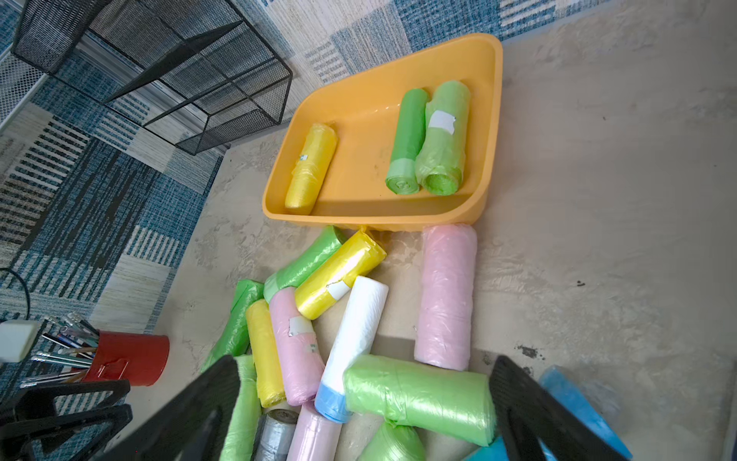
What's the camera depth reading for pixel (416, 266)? 33.2 centimetres
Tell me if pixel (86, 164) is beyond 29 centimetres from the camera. yes
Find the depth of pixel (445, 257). 26.9 centimetres
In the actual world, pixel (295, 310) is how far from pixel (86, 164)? 61.7 centimetres
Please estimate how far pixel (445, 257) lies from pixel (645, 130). 23.8 centimetres
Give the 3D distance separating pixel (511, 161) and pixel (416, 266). 16.7 centimetres
